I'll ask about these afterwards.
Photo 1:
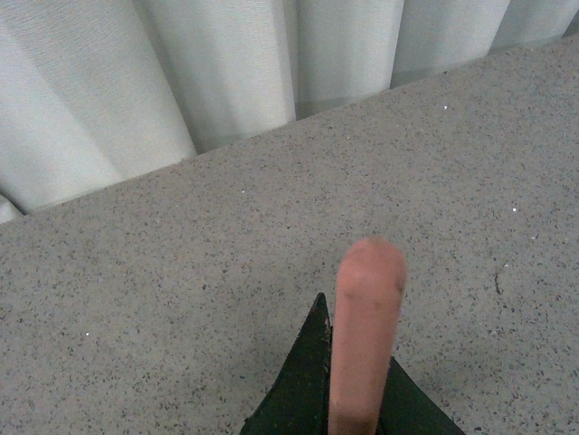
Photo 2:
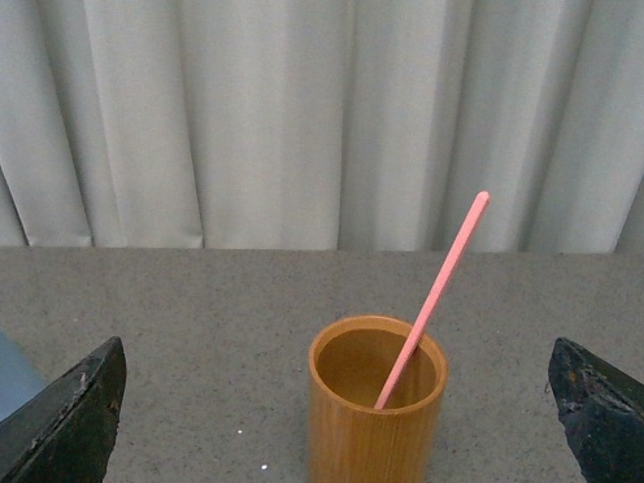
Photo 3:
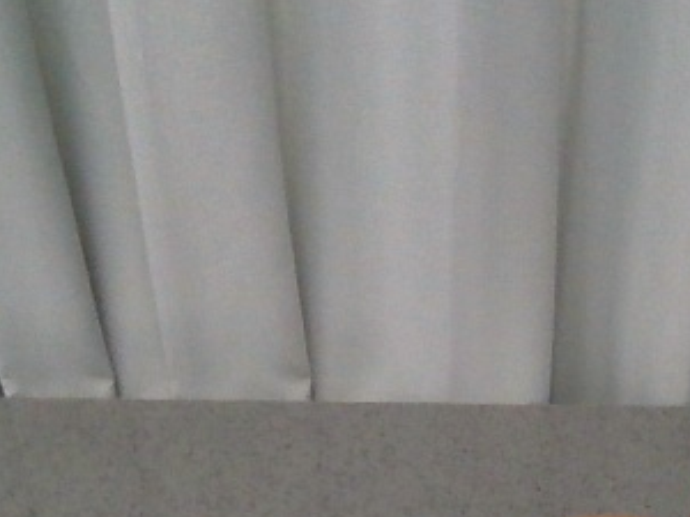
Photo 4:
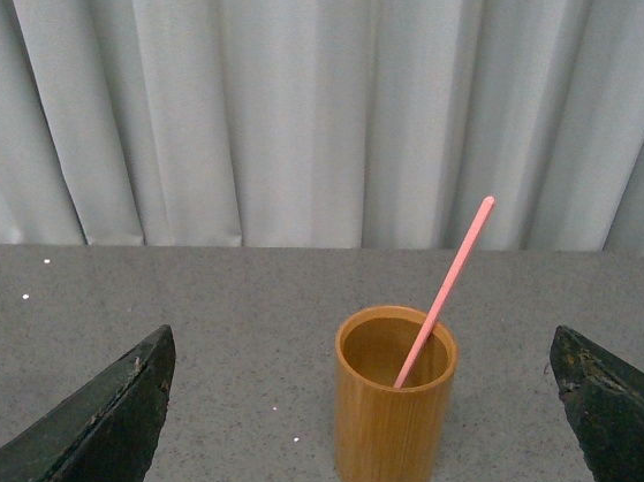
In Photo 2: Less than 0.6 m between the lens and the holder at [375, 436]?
yes
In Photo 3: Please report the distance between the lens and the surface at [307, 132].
0.609 m
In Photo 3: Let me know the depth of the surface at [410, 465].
0.580 m
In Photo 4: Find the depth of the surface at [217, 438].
0.397 m
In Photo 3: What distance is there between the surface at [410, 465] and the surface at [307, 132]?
0.224 m
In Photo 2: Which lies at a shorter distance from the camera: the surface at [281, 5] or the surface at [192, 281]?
the surface at [281, 5]
